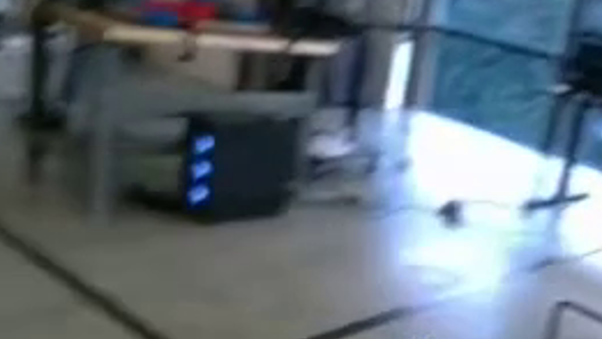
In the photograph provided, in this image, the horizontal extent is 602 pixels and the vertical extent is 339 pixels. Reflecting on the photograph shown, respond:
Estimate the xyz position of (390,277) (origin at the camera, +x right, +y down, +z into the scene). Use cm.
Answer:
(41.2, 49.4, 339.4)

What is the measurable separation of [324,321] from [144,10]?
1703 millimetres

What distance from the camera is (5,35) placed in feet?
16.390

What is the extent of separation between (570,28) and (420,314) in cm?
271.8

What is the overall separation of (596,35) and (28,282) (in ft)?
11.133

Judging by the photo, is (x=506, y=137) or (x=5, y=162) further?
(x=506, y=137)

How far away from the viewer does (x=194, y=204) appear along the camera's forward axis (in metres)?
3.835

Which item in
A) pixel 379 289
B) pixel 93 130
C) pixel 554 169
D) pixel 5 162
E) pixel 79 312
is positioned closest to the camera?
pixel 79 312

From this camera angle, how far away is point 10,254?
10.545 ft

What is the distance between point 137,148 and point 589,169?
110.13 inches

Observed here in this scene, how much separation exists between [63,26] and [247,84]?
0.942 meters

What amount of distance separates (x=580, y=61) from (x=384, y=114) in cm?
160.4

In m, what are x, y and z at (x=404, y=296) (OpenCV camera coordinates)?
(0.448, 0.547, 3.197)

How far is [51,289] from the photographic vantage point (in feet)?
9.663

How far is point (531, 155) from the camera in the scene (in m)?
5.064

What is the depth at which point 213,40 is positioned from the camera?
3.664 m

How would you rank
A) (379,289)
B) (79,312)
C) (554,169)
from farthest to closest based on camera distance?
(554,169)
(379,289)
(79,312)

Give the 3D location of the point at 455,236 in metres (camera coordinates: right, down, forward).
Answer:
(0.851, 0.365, 4.058)

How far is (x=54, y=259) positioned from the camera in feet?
10.522

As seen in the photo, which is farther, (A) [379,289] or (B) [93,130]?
(B) [93,130]

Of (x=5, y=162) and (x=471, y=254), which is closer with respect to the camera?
(x=471, y=254)

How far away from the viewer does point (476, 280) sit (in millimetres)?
3471

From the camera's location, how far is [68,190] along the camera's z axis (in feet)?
13.320
